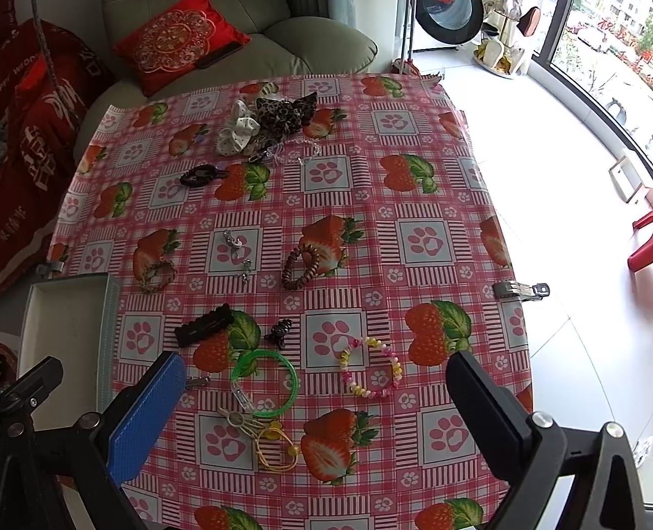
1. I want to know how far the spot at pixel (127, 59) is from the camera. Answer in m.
0.785
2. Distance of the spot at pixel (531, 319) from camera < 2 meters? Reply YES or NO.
YES
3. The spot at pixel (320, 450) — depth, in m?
0.293
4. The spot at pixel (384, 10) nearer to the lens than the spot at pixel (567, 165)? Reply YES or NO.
YES
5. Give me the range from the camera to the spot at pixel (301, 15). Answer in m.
1.008
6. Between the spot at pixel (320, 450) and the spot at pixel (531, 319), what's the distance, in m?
1.001
